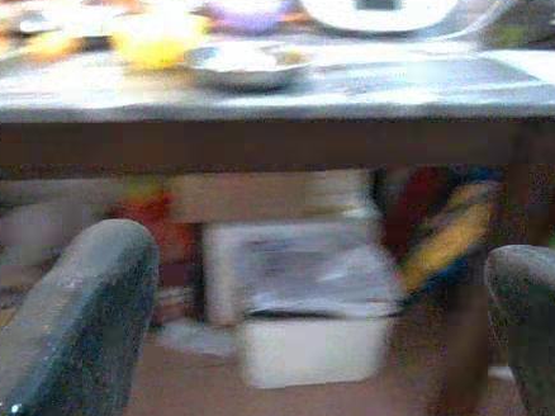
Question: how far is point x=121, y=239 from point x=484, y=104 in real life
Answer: About 60 cm.

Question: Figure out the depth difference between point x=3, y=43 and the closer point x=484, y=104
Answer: About 15 cm.

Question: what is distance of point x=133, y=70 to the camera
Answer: About 68 cm.

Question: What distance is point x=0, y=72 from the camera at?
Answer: About 64 cm.

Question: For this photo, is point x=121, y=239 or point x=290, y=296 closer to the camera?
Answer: Point x=121, y=239.

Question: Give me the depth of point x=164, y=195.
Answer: About 115 cm.

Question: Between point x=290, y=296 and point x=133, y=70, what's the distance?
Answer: About 51 cm.

